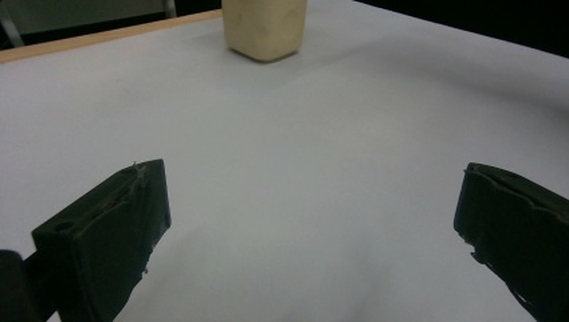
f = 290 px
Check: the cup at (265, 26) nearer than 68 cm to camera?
Yes.
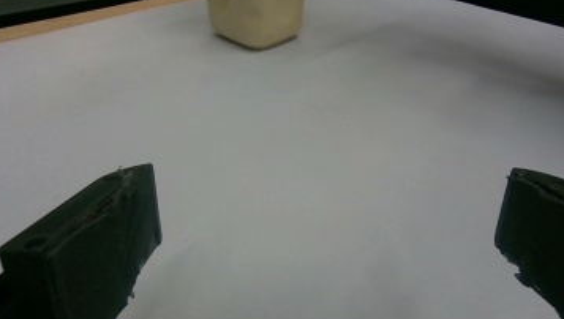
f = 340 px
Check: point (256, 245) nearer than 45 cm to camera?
Yes.
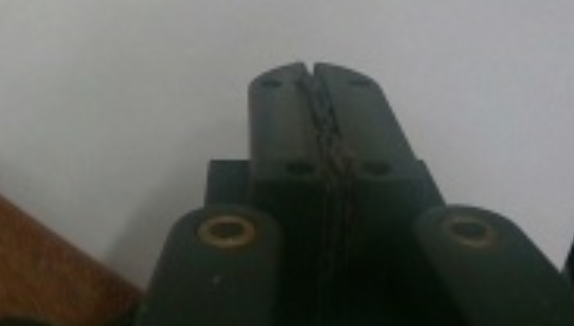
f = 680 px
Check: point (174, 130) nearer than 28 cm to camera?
Yes.
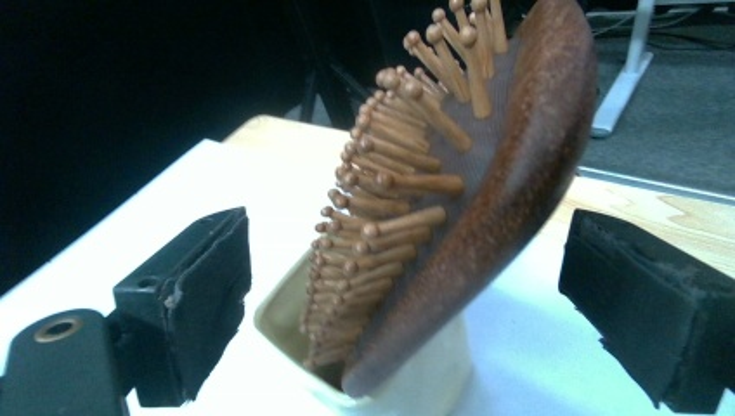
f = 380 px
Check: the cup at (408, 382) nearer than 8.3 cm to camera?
No.
